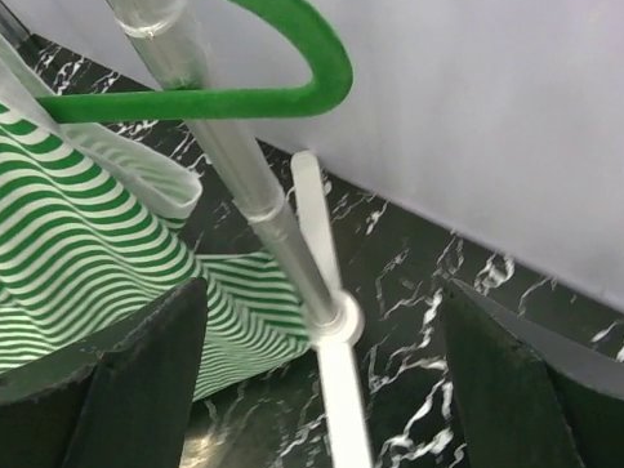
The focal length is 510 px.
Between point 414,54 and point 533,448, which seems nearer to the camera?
point 533,448

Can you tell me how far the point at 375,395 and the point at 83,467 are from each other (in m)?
0.409

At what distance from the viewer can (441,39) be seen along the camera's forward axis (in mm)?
314

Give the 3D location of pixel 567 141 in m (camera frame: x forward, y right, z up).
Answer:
(0.328, 0.170, 0.062)

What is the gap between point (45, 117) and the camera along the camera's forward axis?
16.9cm

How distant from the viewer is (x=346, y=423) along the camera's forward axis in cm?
43.3

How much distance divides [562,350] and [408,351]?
1.297 ft

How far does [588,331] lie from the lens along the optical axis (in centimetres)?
45.4

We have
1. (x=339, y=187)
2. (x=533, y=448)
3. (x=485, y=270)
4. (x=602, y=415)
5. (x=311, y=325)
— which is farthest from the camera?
(x=339, y=187)

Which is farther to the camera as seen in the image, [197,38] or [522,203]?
[522,203]

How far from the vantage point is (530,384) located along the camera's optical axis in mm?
84

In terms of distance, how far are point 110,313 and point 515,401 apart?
235 mm

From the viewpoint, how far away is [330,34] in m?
0.132

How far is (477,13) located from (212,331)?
246mm

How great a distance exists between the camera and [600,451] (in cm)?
6.3

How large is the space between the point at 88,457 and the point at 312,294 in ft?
0.986

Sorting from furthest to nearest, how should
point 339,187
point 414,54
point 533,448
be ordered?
point 339,187
point 414,54
point 533,448

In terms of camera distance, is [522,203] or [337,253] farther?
[337,253]

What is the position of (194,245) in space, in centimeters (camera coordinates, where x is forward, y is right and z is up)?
(55.5, -12.8, -1.2)

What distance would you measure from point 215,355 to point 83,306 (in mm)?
117

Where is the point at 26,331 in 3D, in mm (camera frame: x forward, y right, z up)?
(354, -198, -68)

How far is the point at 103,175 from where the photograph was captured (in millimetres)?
195

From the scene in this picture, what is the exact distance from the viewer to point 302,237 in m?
0.307
